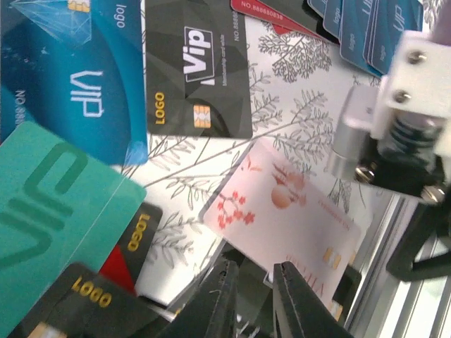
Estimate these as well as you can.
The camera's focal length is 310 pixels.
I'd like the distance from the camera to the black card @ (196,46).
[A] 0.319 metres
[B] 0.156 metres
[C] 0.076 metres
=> [B]
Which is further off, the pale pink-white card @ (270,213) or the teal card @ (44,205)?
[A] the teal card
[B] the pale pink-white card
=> [B]
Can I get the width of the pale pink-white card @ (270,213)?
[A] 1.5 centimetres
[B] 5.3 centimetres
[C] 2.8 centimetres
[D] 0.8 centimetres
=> [B]
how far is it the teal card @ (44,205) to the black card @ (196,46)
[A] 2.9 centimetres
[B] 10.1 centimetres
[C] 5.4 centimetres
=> [B]
